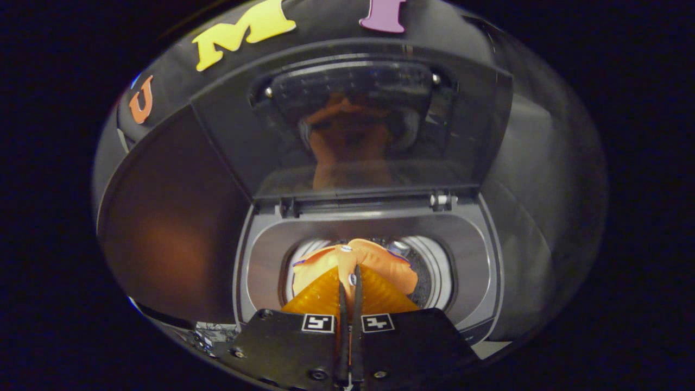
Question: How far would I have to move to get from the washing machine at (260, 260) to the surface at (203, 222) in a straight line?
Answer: 12.3 cm

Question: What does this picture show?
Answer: A gripper holds an orange cloth-like item over the opening of a top-loading washing machine with its lid raised, with colourful letters on the dark surface behind it.

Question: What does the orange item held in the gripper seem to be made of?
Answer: Fabric

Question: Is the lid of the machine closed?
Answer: No, the lid is raised open.

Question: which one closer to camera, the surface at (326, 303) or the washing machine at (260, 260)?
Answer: the surface at (326, 303)

